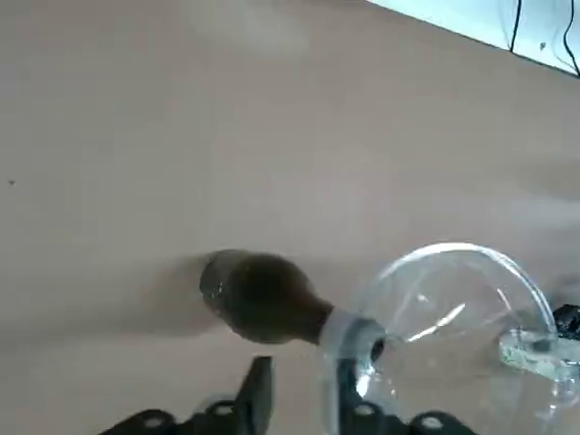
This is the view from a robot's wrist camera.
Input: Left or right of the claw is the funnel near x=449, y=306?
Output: right
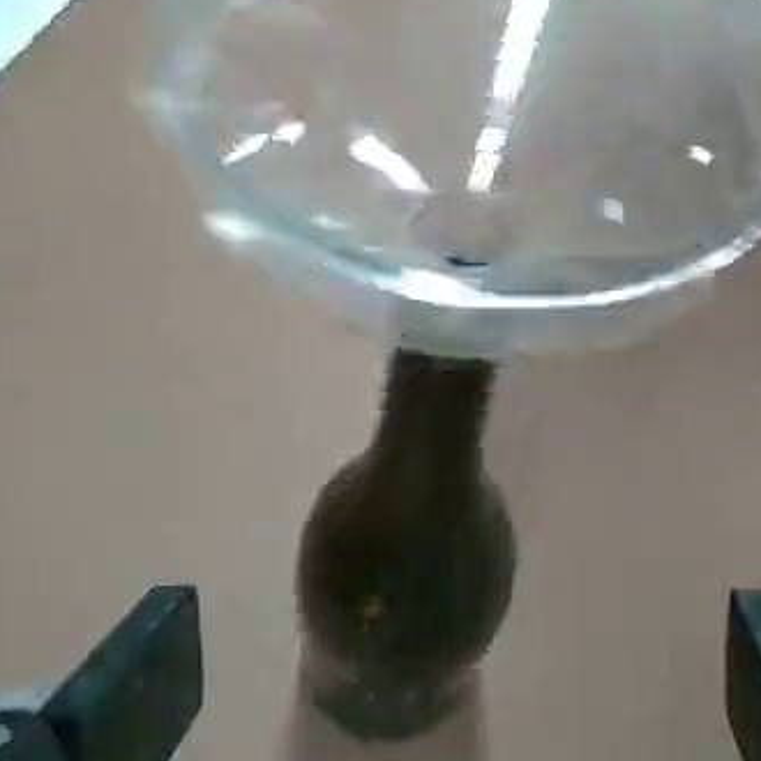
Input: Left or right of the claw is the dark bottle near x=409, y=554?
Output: left
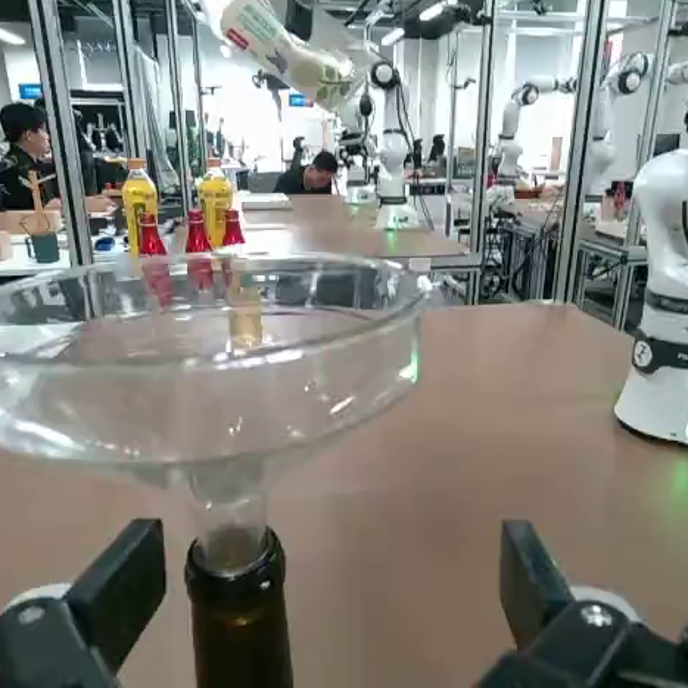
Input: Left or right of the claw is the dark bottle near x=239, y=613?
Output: left
